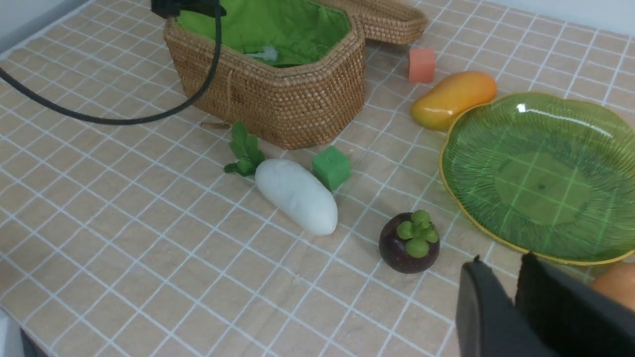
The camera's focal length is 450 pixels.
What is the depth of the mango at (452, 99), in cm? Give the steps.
Physical size ≈ 11.3 cm
Edges: (418, 122), (488, 75)
Apparent size = √((488 − 418)² + (122 − 75)²) = 84 px
Distance from the camera = focal length × physical size / apparent size = 450 × 11.3 / 84 = 60.5 cm
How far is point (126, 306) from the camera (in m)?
0.490
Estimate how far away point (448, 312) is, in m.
0.459
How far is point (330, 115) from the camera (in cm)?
57.8
